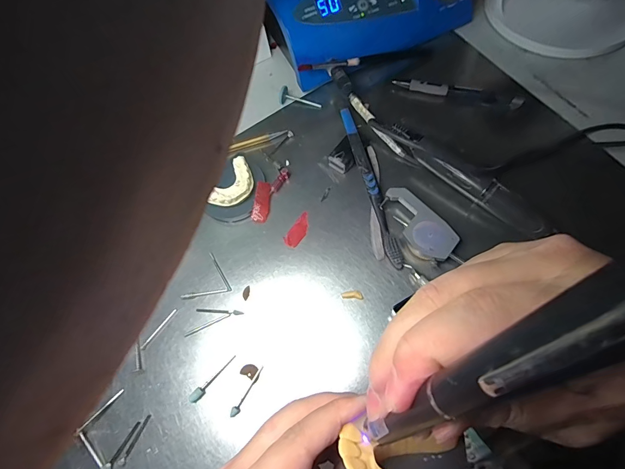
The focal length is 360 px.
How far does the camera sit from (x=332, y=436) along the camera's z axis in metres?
0.164

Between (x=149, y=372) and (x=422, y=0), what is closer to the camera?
(x=149, y=372)

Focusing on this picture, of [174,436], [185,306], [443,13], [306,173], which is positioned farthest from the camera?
[443,13]

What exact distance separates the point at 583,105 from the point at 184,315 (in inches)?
17.81

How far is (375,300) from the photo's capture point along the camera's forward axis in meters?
0.310

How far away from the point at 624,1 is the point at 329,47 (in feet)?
1.173

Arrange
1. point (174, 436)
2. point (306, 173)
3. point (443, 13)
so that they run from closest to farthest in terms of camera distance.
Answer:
point (174, 436) → point (306, 173) → point (443, 13)

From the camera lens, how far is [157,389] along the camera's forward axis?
29.7 cm

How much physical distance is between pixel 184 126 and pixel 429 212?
27.1 cm

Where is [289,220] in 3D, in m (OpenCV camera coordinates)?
(-0.023, -0.013, 0.349)

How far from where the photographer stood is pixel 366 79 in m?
0.414

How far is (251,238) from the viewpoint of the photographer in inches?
13.63

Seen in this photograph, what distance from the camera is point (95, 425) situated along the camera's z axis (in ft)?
0.947

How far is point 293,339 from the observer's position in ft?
1.000

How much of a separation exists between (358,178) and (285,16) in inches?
6.97

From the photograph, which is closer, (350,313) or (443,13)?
(350,313)

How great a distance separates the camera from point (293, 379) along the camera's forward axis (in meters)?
0.293

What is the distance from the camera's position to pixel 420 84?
0.391 m

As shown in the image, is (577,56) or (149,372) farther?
(577,56)

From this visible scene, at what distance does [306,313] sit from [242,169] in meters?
0.151

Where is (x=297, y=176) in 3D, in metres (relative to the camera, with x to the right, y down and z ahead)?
(-0.016, -0.058, 0.370)

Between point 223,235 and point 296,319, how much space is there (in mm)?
111

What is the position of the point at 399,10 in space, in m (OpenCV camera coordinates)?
(0.094, -0.241, 0.393)
